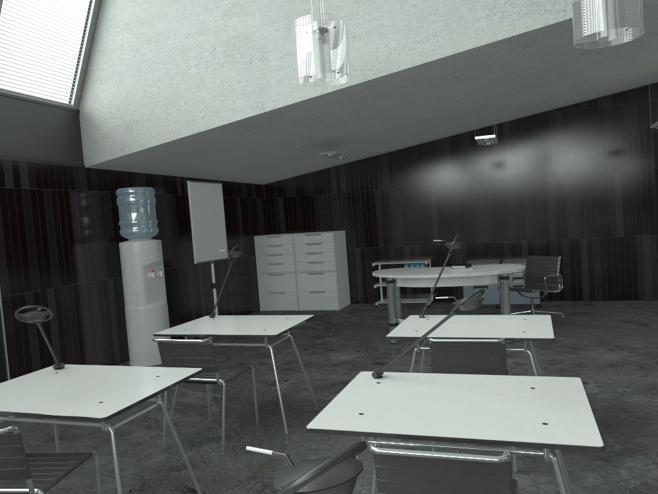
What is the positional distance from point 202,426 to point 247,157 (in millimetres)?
3657

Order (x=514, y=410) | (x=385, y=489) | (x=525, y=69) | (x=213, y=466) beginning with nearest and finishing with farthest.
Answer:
(x=385, y=489), (x=514, y=410), (x=213, y=466), (x=525, y=69)

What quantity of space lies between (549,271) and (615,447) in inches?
154

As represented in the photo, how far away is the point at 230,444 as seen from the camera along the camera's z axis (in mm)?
3527

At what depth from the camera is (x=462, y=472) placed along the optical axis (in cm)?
158

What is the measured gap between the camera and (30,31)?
4.77m

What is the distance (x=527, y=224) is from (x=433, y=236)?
1328mm

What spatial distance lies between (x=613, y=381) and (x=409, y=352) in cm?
186

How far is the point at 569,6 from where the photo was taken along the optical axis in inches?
161

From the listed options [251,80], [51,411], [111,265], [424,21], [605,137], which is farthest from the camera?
[605,137]

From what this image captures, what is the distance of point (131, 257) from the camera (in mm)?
5594

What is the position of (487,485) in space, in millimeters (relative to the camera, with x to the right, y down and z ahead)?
(436, 656, 1569)

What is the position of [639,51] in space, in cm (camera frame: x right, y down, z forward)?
(302, -190, 554)

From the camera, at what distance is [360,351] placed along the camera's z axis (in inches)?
226

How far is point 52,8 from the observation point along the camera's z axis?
4.95m

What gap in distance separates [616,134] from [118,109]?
6256mm

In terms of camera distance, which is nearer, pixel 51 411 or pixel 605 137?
pixel 51 411

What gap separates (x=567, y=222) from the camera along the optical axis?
25.8 ft

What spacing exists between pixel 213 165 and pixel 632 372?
4.82 m

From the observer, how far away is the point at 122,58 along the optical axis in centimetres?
531

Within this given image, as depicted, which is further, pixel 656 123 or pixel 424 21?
pixel 656 123

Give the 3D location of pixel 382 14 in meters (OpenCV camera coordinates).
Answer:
(0.43, -1.85, 4.54)

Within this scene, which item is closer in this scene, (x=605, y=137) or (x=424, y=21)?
(x=424, y=21)
